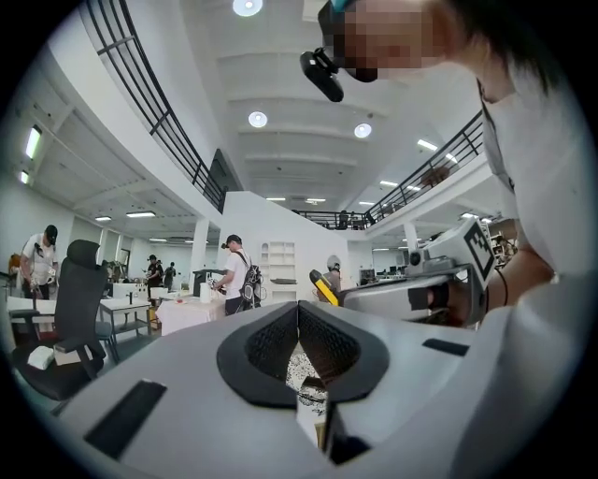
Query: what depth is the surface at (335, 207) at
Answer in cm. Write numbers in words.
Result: Eight hundred twenty-seven centimetres.
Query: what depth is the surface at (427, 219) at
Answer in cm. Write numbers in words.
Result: Three hundred seventy-three centimetres.
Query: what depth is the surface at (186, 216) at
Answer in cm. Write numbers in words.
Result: Three hundred twenty-three centimetres.
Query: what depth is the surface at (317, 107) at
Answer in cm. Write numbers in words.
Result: Three hundred thirty-two centimetres.
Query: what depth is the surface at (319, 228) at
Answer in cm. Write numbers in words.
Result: Four hundred seven centimetres.
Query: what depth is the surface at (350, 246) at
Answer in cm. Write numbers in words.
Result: Six hundred twenty-five centimetres.
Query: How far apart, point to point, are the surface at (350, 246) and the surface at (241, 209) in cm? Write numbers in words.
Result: Four hundred eighty-seven centimetres.
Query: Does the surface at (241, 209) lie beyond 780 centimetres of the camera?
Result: Nope.
